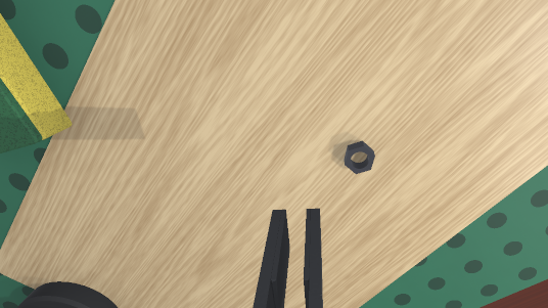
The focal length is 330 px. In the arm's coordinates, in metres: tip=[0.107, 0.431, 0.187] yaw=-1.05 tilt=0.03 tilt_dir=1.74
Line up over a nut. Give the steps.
Nut: pixel (363, 164)
Spot straight below the gripper: (310, 128)
Gap right in the image ≈ 0.037 m
Gap up in the image ≈ -0.026 m
Image right, in the arm's axes = (cos(yaw), sin(yaw)) = (cos(-1.05), sin(-1.05)) = (0.498, -0.867)
Image up, in the arm's axes = (-sin(yaw), cos(yaw)) = (0.867, 0.498)
Move = gap right × image right + gap up × image up = 0.037 × (0.498, -0.867) + (-0.026) × (0.867, 0.498) = (-0.004, -0.045) m
Goal = tip + move = (0.107, 0.431) + (-0.004, -0.045) = (0.103, 0.386) m
Length of the move = √((-0.004)² + (-0.045)²) = 0.045 m
Lined up before moving (within 0.02 m)? 0.045 ≥ 0.02, so no
